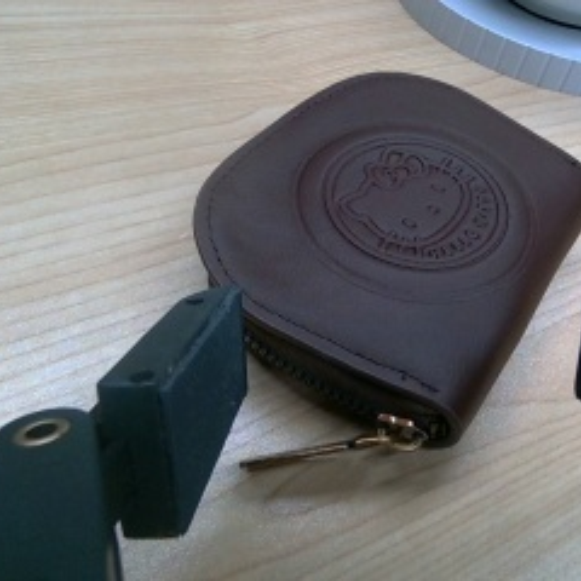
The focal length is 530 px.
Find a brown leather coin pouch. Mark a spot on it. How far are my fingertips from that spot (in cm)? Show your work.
Where the fingertips would meet: pixel (408, 325), depth ≈ 11.4 cm
Brown leather coin pouch: pixel (393, 211), depth ≈ 13.6 cm
Ahead = object depth − fingertip depth = 13.6 − 11.4 = 2.2 cm
Right of the fingertips ≈ -0.2 cm
Down from the fingertips ≈ -2.8 cm
Total distance = √(ahead² + right² + down²) = √(2.2² + (-0.2)² + (-2.8)²) = 3.6 cm
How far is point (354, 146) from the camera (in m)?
0.147
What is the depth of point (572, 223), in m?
0.148
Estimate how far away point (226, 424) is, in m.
0.087
